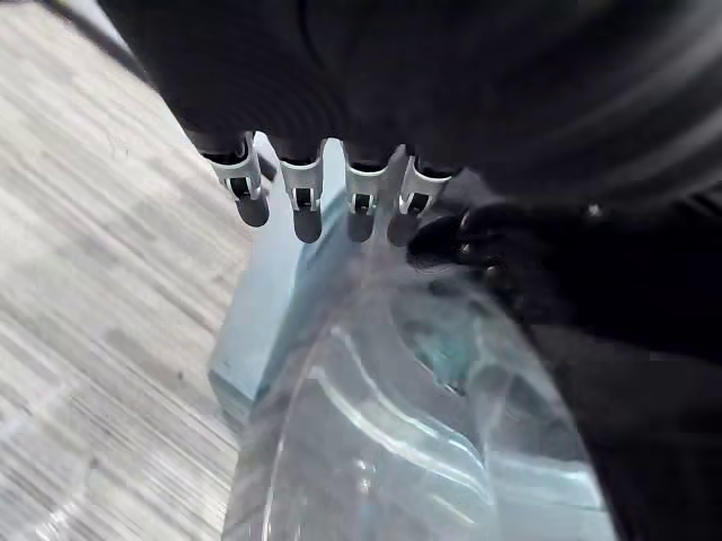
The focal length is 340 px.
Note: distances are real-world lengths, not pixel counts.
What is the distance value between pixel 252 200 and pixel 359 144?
0.07 meters

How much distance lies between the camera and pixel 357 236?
7.44 inches

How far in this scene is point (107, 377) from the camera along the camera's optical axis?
575mm

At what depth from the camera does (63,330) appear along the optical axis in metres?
0.59

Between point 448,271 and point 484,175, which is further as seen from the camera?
point 448,271

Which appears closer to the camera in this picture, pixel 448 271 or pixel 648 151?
pixel 648 151

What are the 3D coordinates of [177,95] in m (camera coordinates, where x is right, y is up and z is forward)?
(-0.045, 0.044, 0.080)

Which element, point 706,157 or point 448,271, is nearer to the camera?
point 706,157

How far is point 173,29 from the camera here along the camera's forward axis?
2.39 inches

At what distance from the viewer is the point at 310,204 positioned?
159 mm

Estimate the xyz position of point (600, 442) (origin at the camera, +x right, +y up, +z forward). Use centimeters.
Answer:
(12.8, -8.9, 18.9)

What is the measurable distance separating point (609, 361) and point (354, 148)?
0.19m

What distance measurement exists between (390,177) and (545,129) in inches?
4.82

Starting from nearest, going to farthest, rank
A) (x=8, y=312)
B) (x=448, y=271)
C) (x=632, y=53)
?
(x=632, y=53), (x=448, y=271), (x=8, y=312)

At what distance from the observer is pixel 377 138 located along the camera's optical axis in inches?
3.36

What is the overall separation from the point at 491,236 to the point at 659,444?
143 millimetres

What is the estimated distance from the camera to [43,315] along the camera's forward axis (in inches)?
23.25

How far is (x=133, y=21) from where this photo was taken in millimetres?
61

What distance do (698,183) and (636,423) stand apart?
16.9 cm

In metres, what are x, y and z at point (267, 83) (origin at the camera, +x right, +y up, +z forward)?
(-0.022, 0.042, 0.072)

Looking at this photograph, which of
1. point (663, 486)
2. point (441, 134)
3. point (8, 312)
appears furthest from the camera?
point (8, 312)

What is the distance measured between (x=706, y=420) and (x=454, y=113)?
204 mm

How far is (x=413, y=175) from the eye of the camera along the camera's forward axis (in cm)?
13.8
